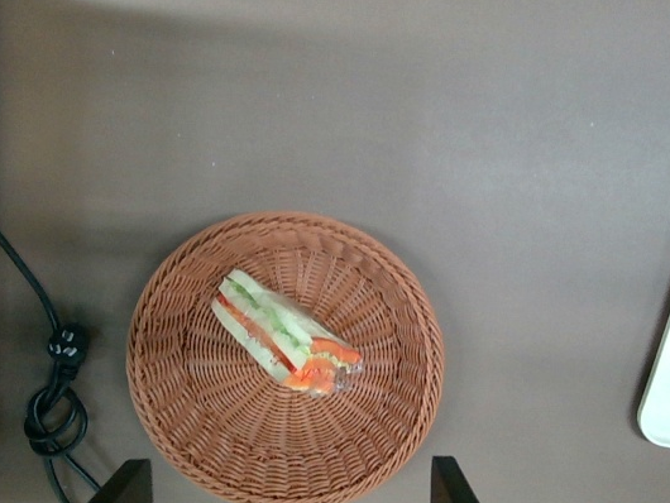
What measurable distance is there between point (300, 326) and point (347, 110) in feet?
0.72

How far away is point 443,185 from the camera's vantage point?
485 millimetres

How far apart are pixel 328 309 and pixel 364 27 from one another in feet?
0.90

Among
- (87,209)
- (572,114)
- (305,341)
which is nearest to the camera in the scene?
(305,341)

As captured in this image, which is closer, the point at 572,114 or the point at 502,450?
the point at 572,114

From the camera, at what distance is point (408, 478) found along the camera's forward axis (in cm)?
52.4

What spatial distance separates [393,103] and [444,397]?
0.31 metres

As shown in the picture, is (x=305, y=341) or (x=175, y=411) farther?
(x=175, y=411)

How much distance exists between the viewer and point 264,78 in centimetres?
48.1

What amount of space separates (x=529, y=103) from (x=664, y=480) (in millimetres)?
437

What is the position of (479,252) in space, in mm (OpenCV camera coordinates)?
(147, 1, 491)

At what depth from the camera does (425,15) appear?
0.47 metres

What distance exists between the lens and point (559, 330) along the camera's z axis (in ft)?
1.63

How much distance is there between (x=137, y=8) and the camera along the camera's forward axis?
478 millimetres

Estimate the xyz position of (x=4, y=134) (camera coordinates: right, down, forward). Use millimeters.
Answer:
(-321, -114, 497)

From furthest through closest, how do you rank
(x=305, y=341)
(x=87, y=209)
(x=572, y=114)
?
(x=87, y=209), (x=572, y=114), (x=305, y=341)

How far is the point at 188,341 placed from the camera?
1.644 ft

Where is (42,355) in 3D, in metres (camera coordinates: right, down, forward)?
(-0.305, 0.109, 0.522)

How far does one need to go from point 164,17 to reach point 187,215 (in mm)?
188

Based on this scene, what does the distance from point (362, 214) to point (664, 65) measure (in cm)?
32.7

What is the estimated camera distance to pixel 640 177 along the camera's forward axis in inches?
18.71

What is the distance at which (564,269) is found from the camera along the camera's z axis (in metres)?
0.49

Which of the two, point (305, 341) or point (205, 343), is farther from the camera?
point (205, 343)
